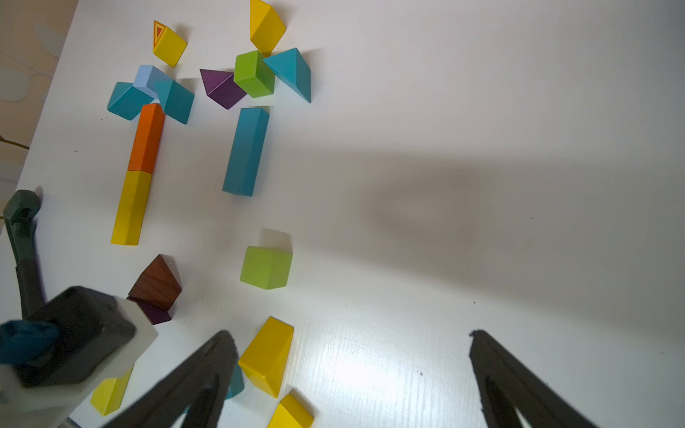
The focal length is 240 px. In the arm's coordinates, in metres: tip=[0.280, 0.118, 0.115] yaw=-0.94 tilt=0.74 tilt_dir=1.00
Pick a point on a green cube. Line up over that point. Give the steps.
Green cube: pixel (267, 262)
Spot straight below the gripper: (387, 307)
Gap right in the image ≈ -0.097 m
Gap up in the image ≈ 0.033 m
Image right, in the arm's axes = (cos(yaw), sin(yaw)) = (cos(-0.94), sin(-0.94)) = (0.590, -0.808)
Image up, in the arm's axes = (-sin(yaw), cos(yaw)) = (0.808, 0.590)
Move = gap right × image right + gap up × image up = -0.097 × (0.590, -0.808) + 0.033 × (0.808, 0.590) = (-0.031, 0.098) m
Target = tip + move = (0.280, 0.118) + (-0.031, 0.098) = (0.249, 0.216) m
Distance to move = √((-0.031)² + 0.098²) = 0.103 m
Lined up already (within 0.02 m)? 0.103 ≥ 0.02, so no
